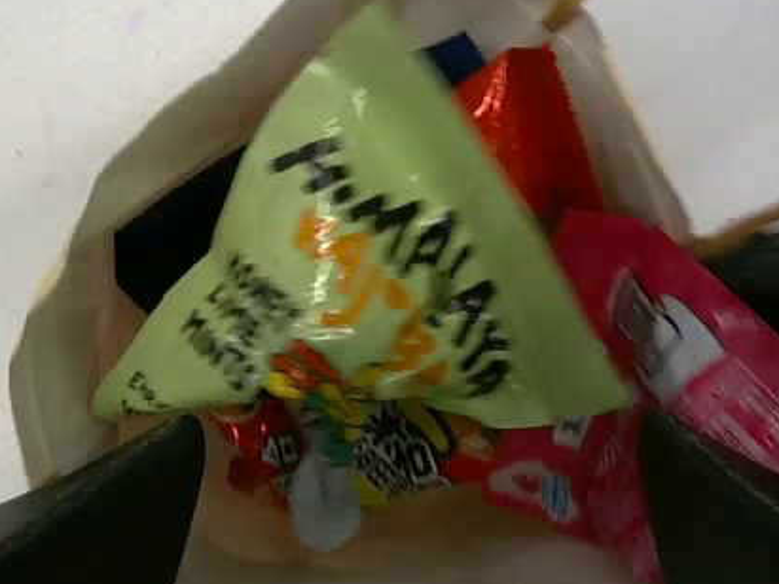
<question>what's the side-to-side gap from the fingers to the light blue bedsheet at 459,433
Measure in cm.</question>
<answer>no light blue bedsheet visible</answer>
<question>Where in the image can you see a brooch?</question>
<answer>not in view</answer>
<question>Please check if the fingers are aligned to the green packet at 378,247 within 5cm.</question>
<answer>yes</answer>
